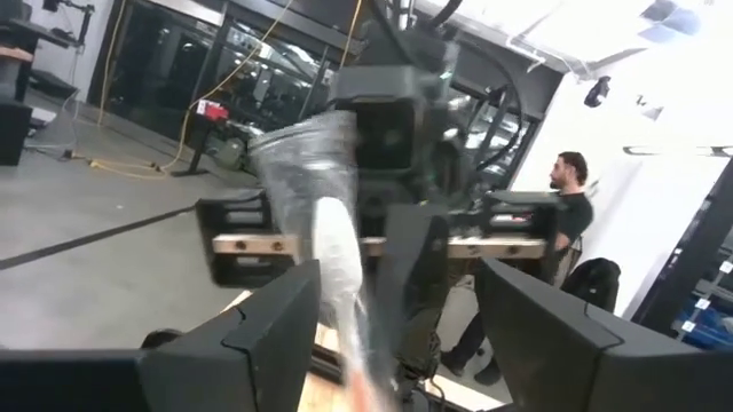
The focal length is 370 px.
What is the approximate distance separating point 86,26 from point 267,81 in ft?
6.211

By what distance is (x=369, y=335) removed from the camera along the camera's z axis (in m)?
0.130

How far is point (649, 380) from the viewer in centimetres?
4.9

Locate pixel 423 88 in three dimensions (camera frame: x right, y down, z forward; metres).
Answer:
(0.026, -0.057, 0.176)

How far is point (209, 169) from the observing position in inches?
192.86

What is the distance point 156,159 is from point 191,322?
3045 millimetres

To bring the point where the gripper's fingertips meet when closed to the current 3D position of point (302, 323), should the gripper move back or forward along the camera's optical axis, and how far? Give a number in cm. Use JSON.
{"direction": "back", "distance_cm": 2.4}

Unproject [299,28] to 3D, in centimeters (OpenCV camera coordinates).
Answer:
(-86.7, -226.7, 460.8)

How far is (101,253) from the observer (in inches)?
90.16

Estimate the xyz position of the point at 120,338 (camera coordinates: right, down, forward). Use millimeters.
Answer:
(-1171, 608, 1734)

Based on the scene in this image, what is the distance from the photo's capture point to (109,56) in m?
4.577

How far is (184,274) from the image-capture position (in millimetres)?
2474

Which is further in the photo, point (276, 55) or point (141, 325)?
point (276, 55)

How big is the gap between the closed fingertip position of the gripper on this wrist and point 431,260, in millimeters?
60

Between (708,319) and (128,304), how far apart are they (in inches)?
217.85

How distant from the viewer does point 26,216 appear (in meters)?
2.319

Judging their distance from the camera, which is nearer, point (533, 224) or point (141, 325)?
point (533, 224)

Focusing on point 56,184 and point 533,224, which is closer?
point 533,224

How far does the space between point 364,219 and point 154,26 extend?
5.583 metres

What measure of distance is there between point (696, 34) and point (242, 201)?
11.466 ft

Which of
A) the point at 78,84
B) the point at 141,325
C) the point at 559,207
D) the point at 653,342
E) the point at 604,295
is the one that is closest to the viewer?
the point at 653,342

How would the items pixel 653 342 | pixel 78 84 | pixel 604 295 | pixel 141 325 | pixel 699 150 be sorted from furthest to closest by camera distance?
pixel 78 84
pixel 699 150
pixel 604 295
pixel 141 325
pixel 653 342

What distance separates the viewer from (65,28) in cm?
368.1

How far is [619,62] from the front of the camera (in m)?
4.096

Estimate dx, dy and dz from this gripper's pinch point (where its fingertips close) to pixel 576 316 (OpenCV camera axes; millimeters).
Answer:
(29, 1, -40)

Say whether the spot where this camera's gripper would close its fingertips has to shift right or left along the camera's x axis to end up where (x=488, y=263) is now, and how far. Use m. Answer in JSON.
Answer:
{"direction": "right", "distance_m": 0.022}

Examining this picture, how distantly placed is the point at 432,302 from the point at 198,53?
5.349 meters
